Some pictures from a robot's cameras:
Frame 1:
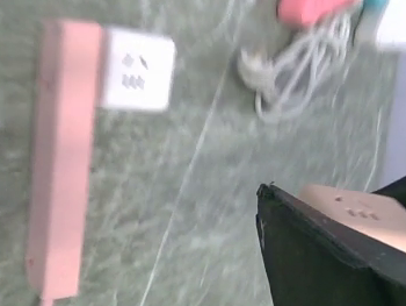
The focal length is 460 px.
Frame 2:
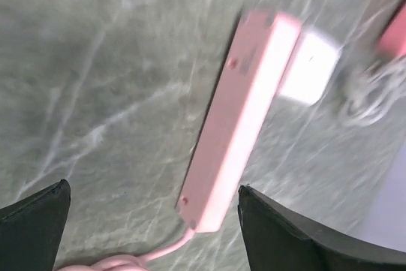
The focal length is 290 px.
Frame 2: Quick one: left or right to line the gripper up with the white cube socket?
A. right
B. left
A. right
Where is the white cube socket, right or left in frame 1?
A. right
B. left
B. left
